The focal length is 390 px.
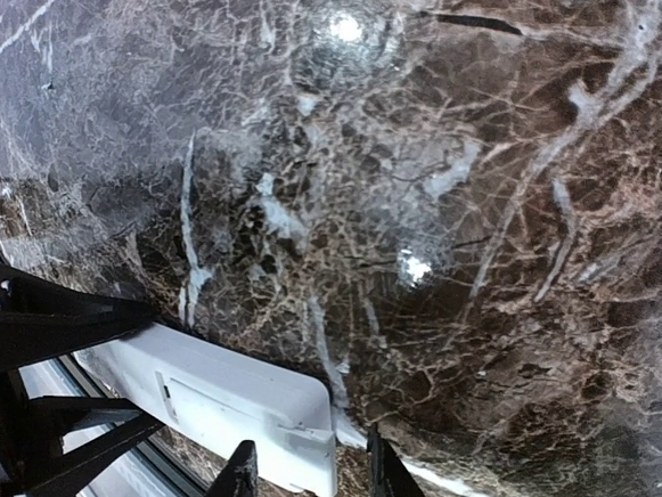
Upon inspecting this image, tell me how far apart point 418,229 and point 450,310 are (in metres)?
0.020

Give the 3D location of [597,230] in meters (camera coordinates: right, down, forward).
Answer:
(0.053, -0.004, 0.065)

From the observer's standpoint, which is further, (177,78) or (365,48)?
(177,78)

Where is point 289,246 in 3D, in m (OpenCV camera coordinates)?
(-0.011, 0.000, 0.104)

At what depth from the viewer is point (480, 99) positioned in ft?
0.230

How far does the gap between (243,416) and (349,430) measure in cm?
3.4

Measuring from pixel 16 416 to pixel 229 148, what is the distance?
156 mm

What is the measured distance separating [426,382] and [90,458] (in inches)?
5.31

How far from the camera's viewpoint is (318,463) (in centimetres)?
9.5

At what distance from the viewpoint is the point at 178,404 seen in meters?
0.120

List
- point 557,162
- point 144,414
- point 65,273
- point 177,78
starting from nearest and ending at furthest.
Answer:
point 557,162, point 177,78, point 144,414, point 65,273

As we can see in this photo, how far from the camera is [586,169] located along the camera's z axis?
63mm

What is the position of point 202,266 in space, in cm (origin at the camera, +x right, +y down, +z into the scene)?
(-4.3, 0.6, 12.5)

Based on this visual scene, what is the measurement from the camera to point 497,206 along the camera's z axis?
2.94 inches

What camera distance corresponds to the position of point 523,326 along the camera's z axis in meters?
0.078

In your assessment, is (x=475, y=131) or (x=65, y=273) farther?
(x=65, y=273)

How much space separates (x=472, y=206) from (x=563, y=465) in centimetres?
7.4

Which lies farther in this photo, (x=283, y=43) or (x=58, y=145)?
(x=58, y=145)

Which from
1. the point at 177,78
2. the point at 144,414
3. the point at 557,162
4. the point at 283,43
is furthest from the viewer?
the point at 144,414

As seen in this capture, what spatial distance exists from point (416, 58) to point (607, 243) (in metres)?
0.054

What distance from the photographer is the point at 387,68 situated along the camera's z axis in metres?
0.077

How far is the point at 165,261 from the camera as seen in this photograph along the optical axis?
135 mm

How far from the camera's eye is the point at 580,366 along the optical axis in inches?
2.88
